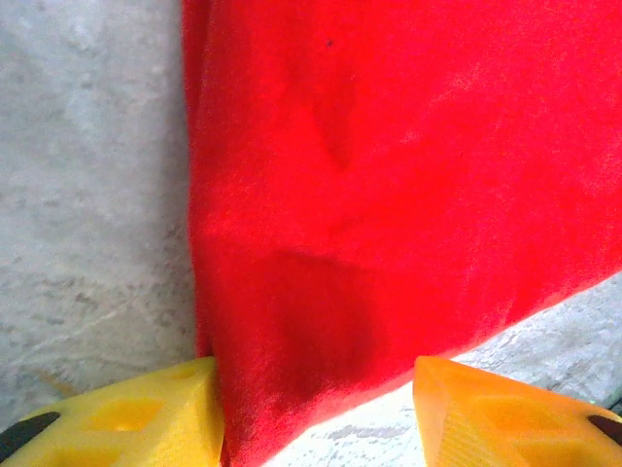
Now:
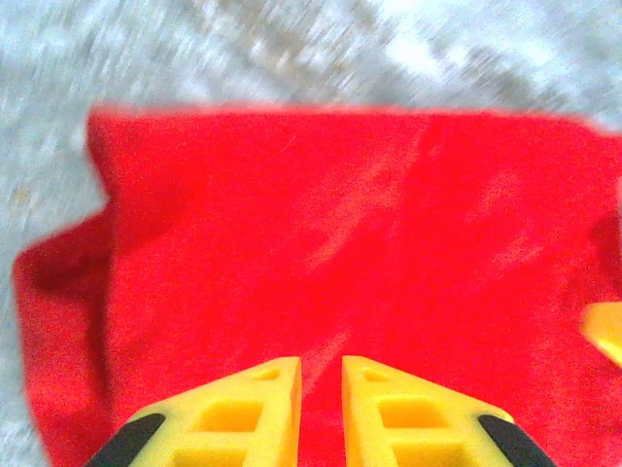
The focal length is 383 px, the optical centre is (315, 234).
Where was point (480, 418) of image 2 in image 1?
on the gripper
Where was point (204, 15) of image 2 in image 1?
out of view
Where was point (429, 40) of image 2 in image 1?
out of view
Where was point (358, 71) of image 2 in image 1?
out of view
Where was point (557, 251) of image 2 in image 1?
out of view
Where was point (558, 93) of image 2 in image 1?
out of view
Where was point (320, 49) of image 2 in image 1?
out of view
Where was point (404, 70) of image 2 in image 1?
out of view
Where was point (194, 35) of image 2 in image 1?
out of view
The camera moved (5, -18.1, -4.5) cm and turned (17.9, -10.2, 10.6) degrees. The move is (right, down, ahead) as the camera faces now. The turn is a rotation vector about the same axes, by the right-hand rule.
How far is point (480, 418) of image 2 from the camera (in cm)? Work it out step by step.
Same point in image 1: it moves with the camera, so can't triangulate
Estimated depth ≈ 6.2 cm
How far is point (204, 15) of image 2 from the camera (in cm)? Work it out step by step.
Same point in image 1: out of view, so can't triangulate
Estimated depth ≈ 15.5 cm
